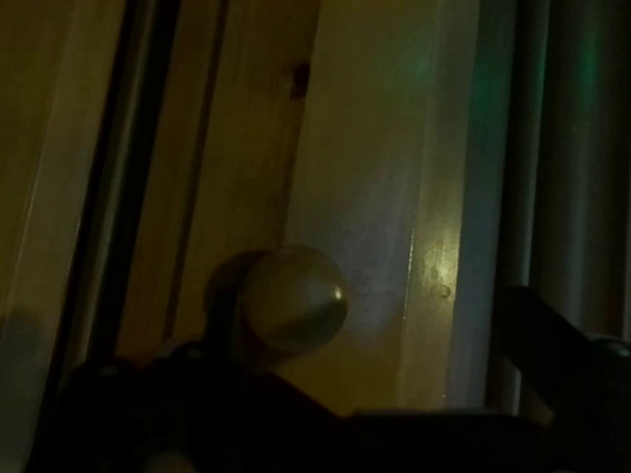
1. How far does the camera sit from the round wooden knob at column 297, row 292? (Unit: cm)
19.9 centimeters.
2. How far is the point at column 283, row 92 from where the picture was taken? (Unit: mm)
241 millimeters.
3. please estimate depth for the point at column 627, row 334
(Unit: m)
0.233 meters.
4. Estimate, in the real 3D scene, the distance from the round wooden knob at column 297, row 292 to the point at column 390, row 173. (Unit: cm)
7.7 centimeters.
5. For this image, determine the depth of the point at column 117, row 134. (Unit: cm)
24.1 centimeters.
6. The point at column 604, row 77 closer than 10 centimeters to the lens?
No.
